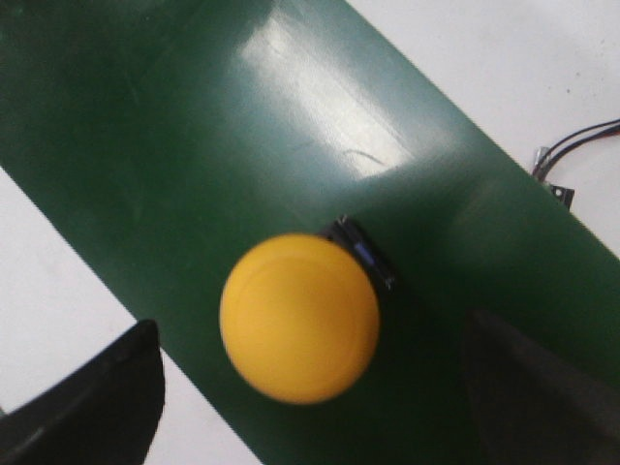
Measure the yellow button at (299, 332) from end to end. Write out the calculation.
True size ≈ 4.3 cm
Edges: (299, 234), (299, 403)
Size in the image = 403 − 234 = 169 px
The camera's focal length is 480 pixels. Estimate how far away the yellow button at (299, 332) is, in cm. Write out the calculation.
Depth = focal length × true size ÷ size in the image = 480 × 4.3 ÷ 169 = 12.2 cm
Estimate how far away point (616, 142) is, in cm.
22.8
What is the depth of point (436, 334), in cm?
17.7
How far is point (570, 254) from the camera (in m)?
0.168
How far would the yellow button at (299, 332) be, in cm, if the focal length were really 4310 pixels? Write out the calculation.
Depth = focal length × true size ÷ size in the image = 4310 × 4.3 ÷ 169 = 109.7 cm
